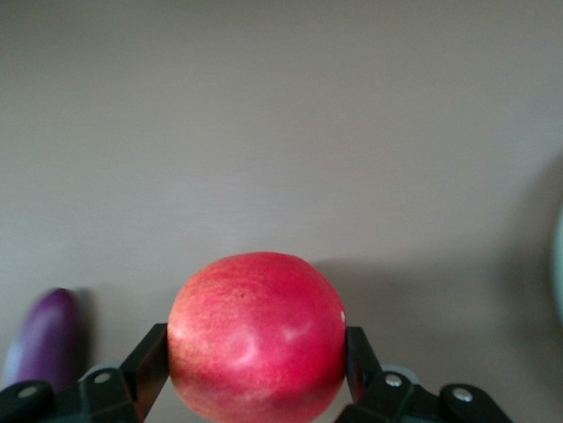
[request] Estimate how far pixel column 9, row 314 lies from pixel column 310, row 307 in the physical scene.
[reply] 28.0 cm
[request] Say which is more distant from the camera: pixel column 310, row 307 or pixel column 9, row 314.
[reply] pixel column 9, row 314
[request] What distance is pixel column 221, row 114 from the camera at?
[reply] 27.2 cm
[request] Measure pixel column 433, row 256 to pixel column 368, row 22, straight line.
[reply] 18.6 cm
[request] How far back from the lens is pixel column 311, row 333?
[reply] 12.9 cm
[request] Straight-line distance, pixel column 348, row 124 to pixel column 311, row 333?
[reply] 17.6 cm
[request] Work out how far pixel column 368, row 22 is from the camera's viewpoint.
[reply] 26.5 cm
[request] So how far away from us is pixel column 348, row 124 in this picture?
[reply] 25.9 cm
